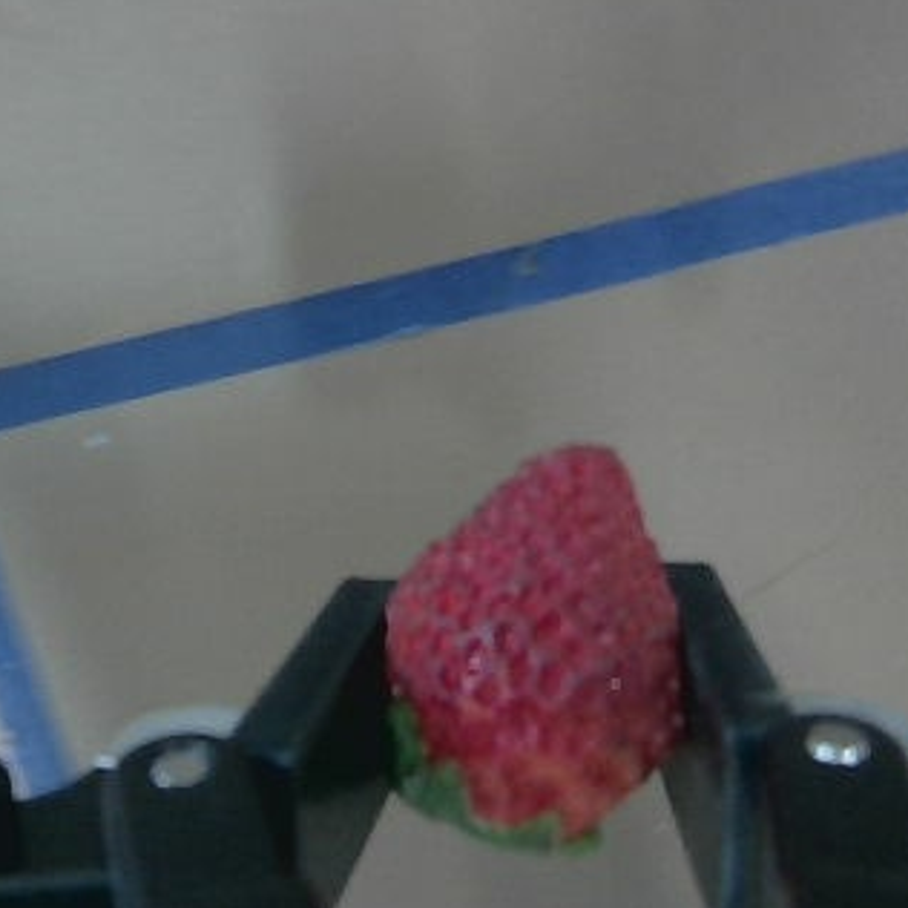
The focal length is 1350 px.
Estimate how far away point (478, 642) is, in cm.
13.0
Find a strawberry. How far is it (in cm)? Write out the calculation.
Position in the image: (535, 622)
Edge pixels: (517, 474), (551, 849)
Size in the image = sqrt((551 - 517)^2 + (849 - 474)^2) = 377 px
Physical size: about 3.8 cm
Depth = focal length * physical size / size in the image = 1350 * 3.8 / 377 = 13.6 cm
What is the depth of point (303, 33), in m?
0.193
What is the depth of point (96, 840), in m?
0.107
